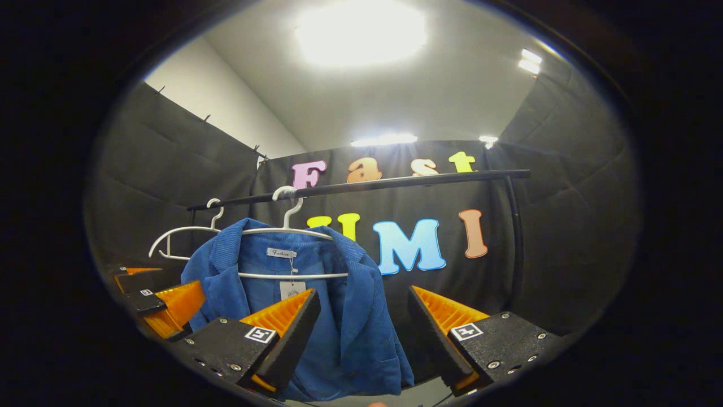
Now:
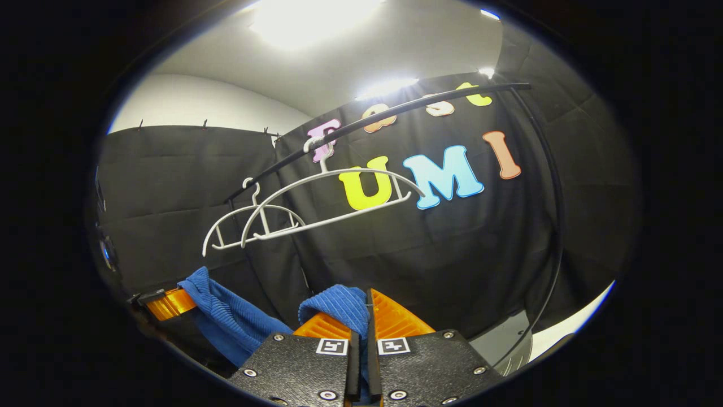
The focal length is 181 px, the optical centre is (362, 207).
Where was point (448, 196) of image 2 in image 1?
[408, 267]
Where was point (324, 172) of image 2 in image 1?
[285, 227]
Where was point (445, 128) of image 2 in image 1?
[425, 197]
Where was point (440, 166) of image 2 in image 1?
[409, 237]
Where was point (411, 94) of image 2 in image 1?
[404, 154]
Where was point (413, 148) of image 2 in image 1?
[388, 213]
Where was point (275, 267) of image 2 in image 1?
hidden
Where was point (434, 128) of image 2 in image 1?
[414, 196]
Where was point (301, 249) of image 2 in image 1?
hidden
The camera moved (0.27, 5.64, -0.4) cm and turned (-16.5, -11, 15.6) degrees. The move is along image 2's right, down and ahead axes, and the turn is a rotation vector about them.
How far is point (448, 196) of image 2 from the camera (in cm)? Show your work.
In image 1: (408, 267)
Lens distortion: too large to triangulate
Depth by eye ≈ 76.1 cm
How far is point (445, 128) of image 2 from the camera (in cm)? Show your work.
In image 1: (425, 197)
Lens distortion: too large to triangulate
Depth by eye ≈ 83.2 cm
